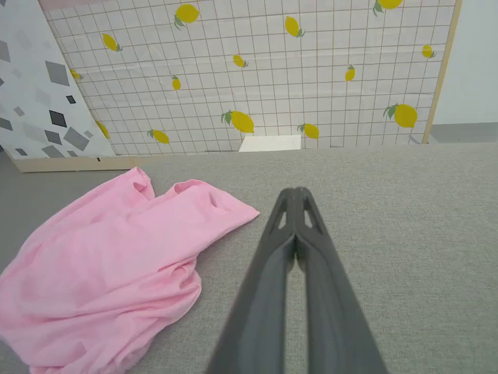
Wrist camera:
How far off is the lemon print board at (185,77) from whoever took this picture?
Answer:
0.856m.
